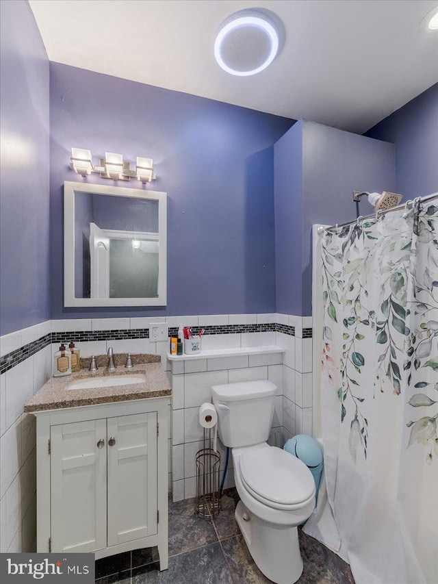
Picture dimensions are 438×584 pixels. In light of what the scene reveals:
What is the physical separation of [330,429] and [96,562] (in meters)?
1.41

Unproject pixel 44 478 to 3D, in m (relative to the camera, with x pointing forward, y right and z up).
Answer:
(1.09, -0.75, -0.80)

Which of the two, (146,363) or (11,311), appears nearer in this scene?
(11,311)

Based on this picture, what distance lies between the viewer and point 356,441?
137 centimetres

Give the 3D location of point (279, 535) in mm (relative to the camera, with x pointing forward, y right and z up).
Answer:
(1214, 289, -1163)

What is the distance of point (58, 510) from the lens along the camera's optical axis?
1.11m

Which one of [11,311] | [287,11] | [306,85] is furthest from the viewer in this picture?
[306,85]

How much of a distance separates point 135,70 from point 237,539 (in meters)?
2.83

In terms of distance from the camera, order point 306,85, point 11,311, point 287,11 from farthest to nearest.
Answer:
point 306,85 → point 287,11 → point 11,311

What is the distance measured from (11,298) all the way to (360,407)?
172cm

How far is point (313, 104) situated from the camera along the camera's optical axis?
1885 millimetres

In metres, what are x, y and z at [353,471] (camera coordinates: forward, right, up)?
(1.37, 0.72, -0.96)

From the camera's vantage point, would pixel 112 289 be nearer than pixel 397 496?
No

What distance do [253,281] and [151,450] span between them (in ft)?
4.09

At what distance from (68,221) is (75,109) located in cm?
71

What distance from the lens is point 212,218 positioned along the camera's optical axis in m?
1.83

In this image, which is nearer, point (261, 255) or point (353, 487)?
point (353, 487)

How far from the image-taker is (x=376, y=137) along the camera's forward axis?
2.09 m

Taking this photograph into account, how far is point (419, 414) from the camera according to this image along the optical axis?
1.10 m

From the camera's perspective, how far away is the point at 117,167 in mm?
1575

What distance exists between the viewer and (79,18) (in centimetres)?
129

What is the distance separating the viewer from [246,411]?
5.14ft

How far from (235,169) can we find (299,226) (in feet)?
2.15
